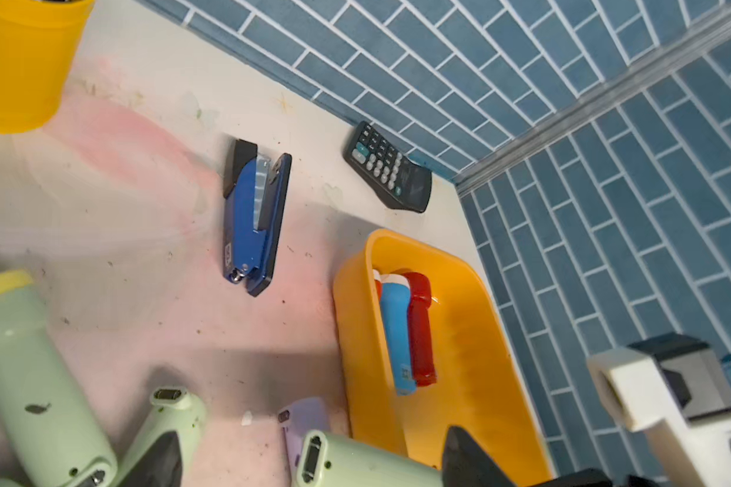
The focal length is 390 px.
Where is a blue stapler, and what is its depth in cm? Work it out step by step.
Pixel: (256, 182)
Endpoints: (224, 214), (281, 223)
Size in pixels = sqrt((281 - 224)^2 + (223 - 214)^2) = 58 px
Actual size: about 5.2 cm
Distance = focal length * actual size / size in pixels = 390 * 5.2 / 58 = 35.0 cm
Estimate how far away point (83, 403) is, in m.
0.216
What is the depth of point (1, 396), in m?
0.197
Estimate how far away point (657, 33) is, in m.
0.596
